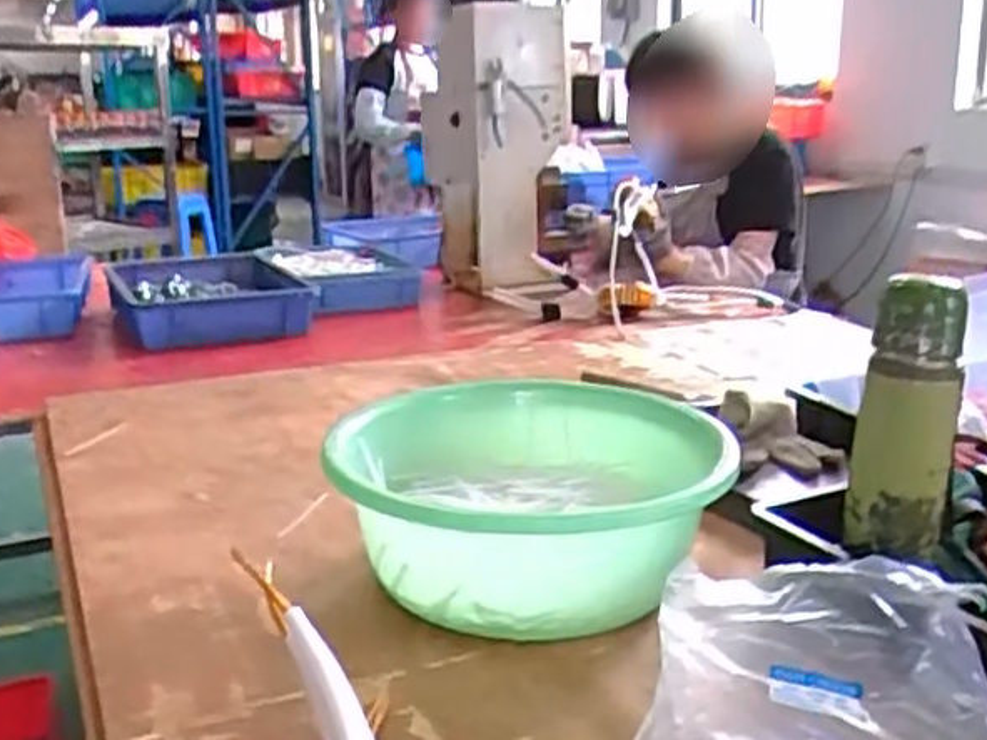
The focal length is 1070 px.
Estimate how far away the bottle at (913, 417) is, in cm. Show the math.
Edge pixels: (929, 275), (886, 555)
Physical size ≈ 20.5 cm
Size in the image = √((929 − 886)² + (555 − 275)²) = 283 px
Distance = focal length × physical size / size in the image = 1070 × 20.5 / 283 = 77.5 cm
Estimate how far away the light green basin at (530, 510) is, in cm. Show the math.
Edge pixels: (320, 465), (741, 465)
Physical size ≈ 33.6 cm
Size in the image = 741 − 320 = 421 px
Distance = focal length × physical size / size in the image = 1070 × 33.6 / 421 = 85.4 cm
